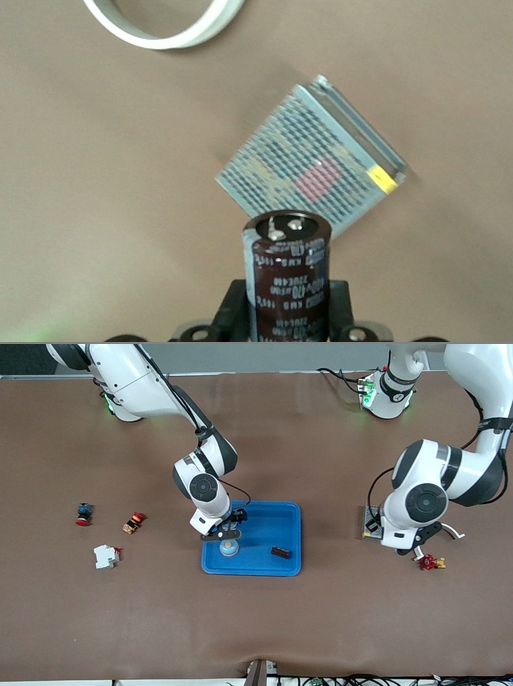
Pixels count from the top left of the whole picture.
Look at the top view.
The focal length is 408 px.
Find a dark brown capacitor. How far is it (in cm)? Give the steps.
Location: (287, 275)
Opposite edges: (247, 286), (328, 286)
Span in the image = 328 - 247 = 81 px
Actual span ≈ 2.8 cm
Distance from the camera = focal length * actual span / span in the image = 408 * 2.8 / 81 = 14.1 cm
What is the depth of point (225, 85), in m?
0.348
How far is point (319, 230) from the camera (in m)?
0.139
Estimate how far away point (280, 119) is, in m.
0.304
